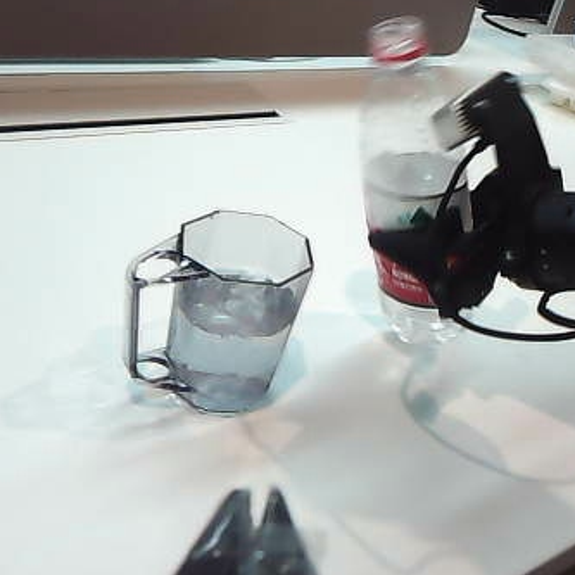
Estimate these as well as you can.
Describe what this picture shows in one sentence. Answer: A clear faceted mug partly filled with liquid stands on a white table next to a plastic bottle with a red label, with a black robotic gripper at the bottle and dark gripper tips at the bottom edge.
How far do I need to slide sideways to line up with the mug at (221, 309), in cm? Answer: Left 5.6 centimetres
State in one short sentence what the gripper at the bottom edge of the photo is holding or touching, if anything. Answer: The gripper at the bottom edge is not holding or touching anything.
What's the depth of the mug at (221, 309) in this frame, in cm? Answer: 44.2 centimetres
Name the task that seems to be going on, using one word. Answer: Pouring
